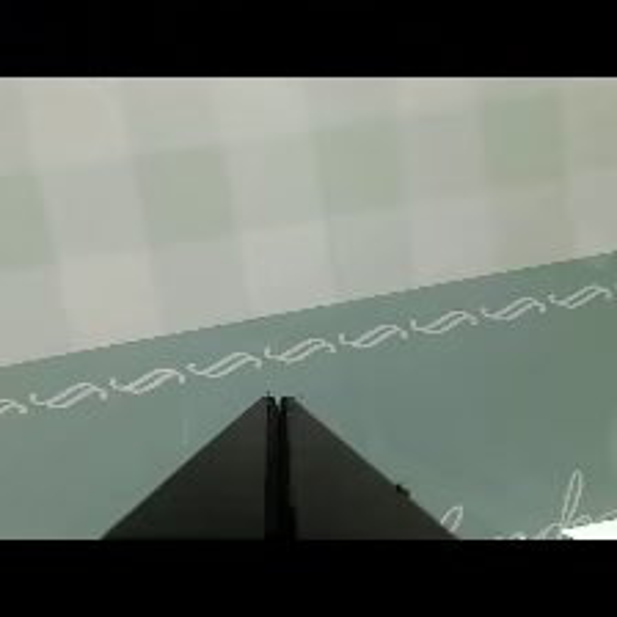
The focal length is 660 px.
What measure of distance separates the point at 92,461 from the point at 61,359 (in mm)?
48

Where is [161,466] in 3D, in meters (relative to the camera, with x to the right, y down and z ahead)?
(-0.058, 0.068, 0.304)

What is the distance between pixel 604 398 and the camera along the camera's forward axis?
0.330m

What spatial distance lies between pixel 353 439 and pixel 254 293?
0.084 m

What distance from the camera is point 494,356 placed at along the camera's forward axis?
12.57 inches

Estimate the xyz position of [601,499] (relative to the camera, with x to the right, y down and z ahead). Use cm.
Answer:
(16.0, 9.2, 33.6)

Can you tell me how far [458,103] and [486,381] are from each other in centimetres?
13.1

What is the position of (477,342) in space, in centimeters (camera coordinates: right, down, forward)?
(9.1, 1.1, 31.7)

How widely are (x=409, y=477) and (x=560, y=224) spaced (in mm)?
142

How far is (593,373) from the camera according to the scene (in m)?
0.327

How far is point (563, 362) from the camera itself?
1.064 ft

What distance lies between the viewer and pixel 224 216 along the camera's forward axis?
29.3 cm

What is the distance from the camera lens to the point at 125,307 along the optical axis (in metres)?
0.292

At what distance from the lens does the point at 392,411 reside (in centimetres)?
31.6

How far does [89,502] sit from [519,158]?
254mm

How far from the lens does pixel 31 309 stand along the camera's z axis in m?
0.287

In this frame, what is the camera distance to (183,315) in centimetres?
29.6

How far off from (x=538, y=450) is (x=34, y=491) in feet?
0.789
